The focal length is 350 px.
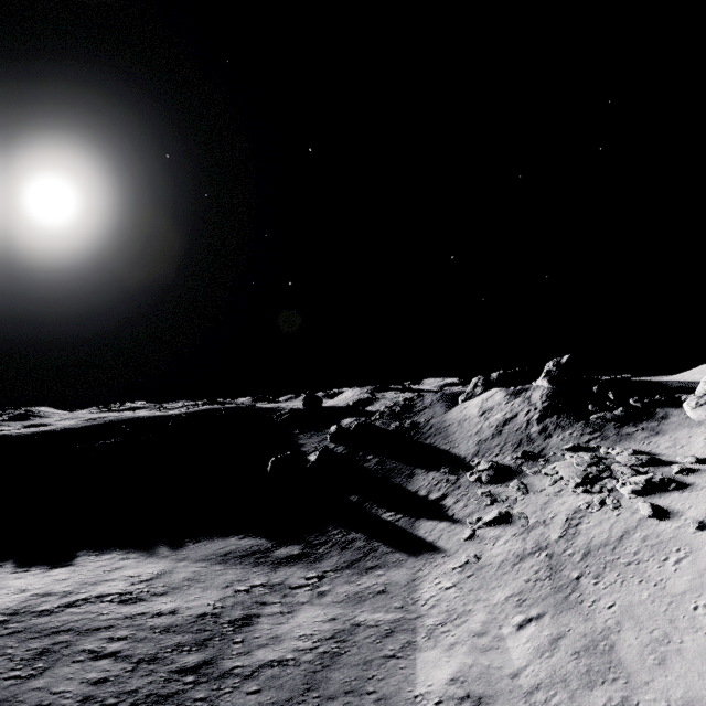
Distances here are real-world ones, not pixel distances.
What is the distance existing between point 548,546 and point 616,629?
5713mm

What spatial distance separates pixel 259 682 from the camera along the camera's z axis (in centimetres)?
1281

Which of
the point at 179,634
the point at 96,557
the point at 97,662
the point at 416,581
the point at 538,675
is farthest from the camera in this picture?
the point at 96,557

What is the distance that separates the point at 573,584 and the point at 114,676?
19.0 m

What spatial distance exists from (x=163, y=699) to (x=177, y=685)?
64 cm

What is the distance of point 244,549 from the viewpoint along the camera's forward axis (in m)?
24.2

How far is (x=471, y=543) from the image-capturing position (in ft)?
69.4

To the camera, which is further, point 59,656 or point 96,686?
point 59,656

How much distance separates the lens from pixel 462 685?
12383 millimetres

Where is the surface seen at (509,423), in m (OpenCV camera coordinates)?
(14.59, 6.55, 33.00)

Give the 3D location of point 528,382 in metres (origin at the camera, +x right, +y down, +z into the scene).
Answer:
(20.12, 3.34, 40.38)

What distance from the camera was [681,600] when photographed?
43.5 ft

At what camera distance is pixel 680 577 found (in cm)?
1412

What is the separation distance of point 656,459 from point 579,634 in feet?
45.0

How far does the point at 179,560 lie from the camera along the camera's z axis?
75.2ft

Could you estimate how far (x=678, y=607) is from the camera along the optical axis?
13.0 metres

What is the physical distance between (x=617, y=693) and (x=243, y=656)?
1306 cm

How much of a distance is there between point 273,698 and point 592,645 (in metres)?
11.4

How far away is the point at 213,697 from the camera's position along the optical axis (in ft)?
39.8

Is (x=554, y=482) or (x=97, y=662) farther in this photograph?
(x=554, y=482)

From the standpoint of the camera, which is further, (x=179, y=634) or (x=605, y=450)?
(x=605, y=450)

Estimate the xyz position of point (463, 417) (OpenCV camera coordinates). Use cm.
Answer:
(1181, 687, 3759)

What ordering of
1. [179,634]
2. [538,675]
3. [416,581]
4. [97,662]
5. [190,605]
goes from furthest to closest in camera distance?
1. [416,581]
2. [190,605]
3. [179,634]
4. [97,662]
5. [538,675]
